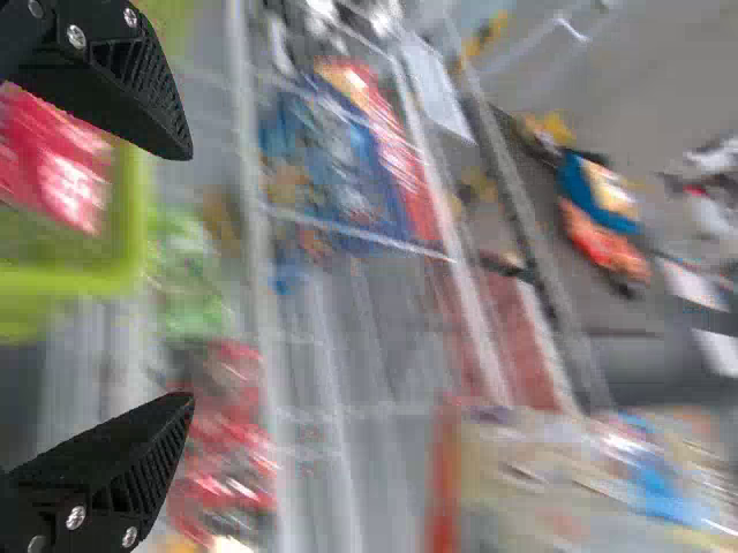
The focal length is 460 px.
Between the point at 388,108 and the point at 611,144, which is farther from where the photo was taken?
the point at 611,144

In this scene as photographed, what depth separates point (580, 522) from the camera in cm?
27.2

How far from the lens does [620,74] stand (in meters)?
1.525

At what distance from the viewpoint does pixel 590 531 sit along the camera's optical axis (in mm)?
268

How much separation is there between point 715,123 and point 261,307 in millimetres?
2192

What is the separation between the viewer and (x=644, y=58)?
57.91 inches

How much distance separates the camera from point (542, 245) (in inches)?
46.33

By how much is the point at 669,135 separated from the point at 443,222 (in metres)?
1.770

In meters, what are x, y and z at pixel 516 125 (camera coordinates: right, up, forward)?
(0.458, 0.483, 1.465)

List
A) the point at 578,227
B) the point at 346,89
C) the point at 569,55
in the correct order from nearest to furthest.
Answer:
the point at 346,89 → the point at 578,227 → the point at 569,55

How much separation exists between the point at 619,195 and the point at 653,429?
1.327 meters

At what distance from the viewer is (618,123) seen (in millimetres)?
1702

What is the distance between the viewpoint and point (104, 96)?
0.354ft

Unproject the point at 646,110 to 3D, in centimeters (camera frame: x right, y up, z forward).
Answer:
(100.2, 60.6, 165.9)

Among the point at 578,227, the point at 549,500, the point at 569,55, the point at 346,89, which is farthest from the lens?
the point at 569,55

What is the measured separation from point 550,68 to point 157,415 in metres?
1.867

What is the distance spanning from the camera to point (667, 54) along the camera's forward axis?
4.713 feet

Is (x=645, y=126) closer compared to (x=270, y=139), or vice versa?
(x=270, y=139)

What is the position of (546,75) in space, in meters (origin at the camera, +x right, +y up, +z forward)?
(0.639, 0.741, 1.679)

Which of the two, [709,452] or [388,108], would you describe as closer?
[709,452]

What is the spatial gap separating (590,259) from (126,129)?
141.9 centimetres

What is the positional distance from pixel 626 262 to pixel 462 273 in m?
1.115

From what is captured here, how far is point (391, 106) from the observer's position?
591mm
